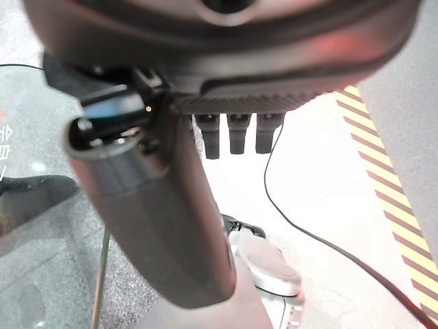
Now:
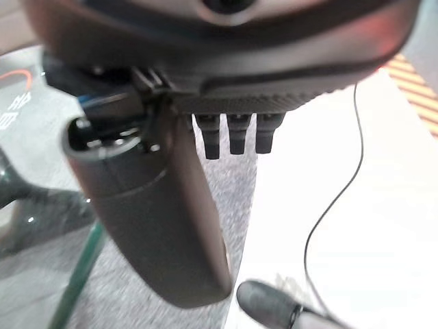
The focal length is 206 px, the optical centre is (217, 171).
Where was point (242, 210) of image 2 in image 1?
hidden
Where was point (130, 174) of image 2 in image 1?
on the gripper
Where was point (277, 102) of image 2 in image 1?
on the gripper
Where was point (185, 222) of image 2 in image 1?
on the gripper
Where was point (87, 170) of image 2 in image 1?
on the gripper
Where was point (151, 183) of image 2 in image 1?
on the gripper
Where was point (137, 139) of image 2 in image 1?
moved
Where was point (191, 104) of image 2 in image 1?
on the gripper
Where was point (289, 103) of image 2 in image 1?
on the gripper
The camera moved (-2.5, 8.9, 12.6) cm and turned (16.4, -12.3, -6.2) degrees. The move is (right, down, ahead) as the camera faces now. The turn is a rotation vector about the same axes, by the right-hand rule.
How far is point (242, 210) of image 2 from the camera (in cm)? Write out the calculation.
Same point in image 1: hidden, so can't triangulate
Estimated depth ≈ 48.1 cm
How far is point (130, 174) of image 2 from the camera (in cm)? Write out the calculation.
Same point in image 1: it moves with the camera, so can't triangulate
Estimated depth ≈ 6.3 cm
